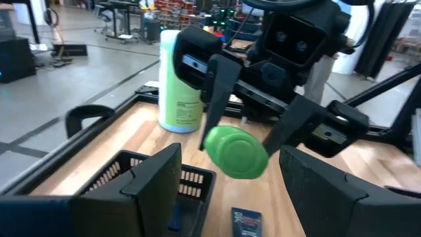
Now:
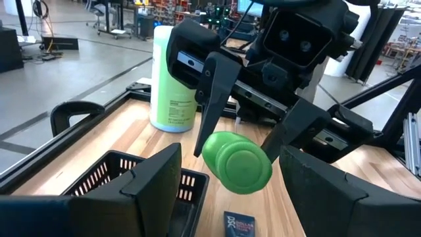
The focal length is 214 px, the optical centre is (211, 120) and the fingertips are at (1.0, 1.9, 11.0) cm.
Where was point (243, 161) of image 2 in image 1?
[238, 149]
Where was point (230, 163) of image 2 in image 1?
[228, 151]
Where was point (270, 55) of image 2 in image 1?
[269, 55]
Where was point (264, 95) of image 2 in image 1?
[264, 93]
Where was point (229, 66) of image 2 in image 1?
[230, 66]
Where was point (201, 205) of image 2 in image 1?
[208, 201]
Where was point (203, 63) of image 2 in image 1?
[207, 65]
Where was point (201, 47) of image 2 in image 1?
[204, 49]
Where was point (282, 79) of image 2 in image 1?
[281, 78]
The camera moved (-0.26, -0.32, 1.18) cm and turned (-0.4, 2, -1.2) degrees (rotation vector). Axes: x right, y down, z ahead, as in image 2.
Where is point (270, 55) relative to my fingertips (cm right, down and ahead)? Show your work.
Same point in image 1: (269, 55)
Lens distortion: small
Without the rotation = (269, 55) rotated by (0.4, -2, 1.2) degrees = (263, 55)
Shift in x = 263 - 270 = -7 px, too small to triangulate
Estimated depth: about 18.1 cm
Right of the camera = (x - centre x) * depth / focal length = (270 - 211) * 18.1 / 214 = 5.0 cm
Down from the camera = (y - centre y) * depth / focal length = (55 - 120) * 18.1 / 214 = -5.5 cm
Offset = (right, down, depth) - fingertips = (5.0, -5.5, 18.1) - (1.0, 1.9, 11.0) = (4.0, -7.4, 7.1) cm
If I closed now, would that point be between the fingertips? no
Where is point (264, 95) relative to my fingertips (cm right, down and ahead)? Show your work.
Same point in image 1: (264, 93)
Lens distortion: small
Without the rotation = (264, 93) rotated by (0.4, -2, 1.2) degrees = (257, 93)
Shift in x = 257 - 264 = -7 px, too small to triangulate
Estimated depth: about 19.0 cm
Right of the camera = (x - centre x) * depth / focal length = (264 - 211) * 19.0 / 214 = 4.7 cm
Down from the camera = (y - centre y) * depth / focal length = (95 - 120) * 19.0 / 214 = -2.2 cm
Offset = (right, down, depth) - fingertips = (4.7, -2.2, 19.0) - (1.0, 1.9, 11.0) = (3.7, -4.1, 8.0) cm
If I closed now, would that point be between the fingertips? no
